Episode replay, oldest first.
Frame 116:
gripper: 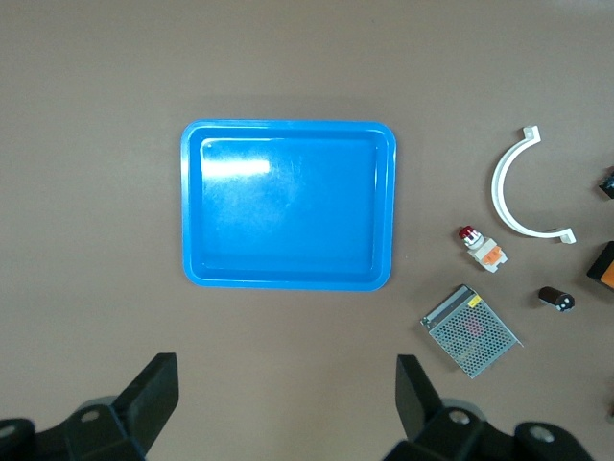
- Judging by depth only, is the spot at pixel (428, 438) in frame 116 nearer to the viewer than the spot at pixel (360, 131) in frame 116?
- Yep.
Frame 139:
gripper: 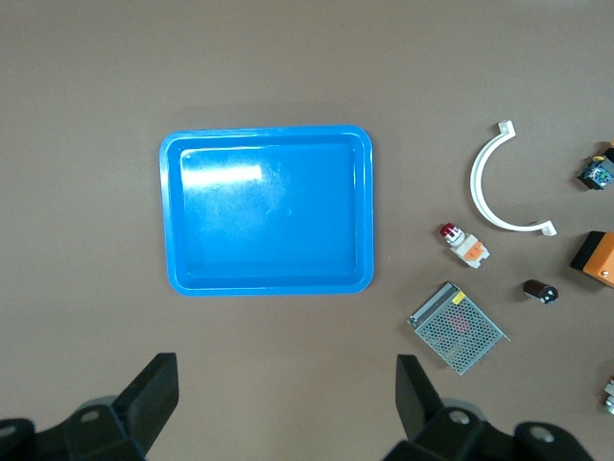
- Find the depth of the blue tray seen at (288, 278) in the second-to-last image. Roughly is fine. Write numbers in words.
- Twenty-four inches.
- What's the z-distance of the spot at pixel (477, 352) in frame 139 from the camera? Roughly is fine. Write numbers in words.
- Twenty-four inches.
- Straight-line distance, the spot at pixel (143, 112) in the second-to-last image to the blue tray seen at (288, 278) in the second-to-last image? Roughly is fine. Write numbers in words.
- Fourteen inches.
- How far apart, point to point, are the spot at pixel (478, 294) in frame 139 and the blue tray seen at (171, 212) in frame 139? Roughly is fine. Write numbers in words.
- Twenty-one inches.
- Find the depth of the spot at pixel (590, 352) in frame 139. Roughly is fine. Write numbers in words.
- Twenty-five inches.
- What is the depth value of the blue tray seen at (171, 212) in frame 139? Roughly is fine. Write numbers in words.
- Twenty-four inches.
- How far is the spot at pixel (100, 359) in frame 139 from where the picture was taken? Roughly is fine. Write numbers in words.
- Twenty-six inches.
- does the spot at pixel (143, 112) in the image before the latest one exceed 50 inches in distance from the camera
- Nope.
